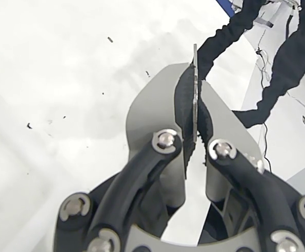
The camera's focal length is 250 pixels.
Q: camera-to-point <246, 63> minus camera-to-point <31, 159>?
A: 40.8 cm
Q: how far away is point <179, 99> from the camera in this shot
A: 10.7 cm
Q: Find the depth of point <104, 97>.
A: 34.9 cm
Q: What's the straight distance from point <303, 171> over to point <267, 205>?
A: 47.8 cm
Q: the depth at point <118, 108>?
A: 35.6 cm
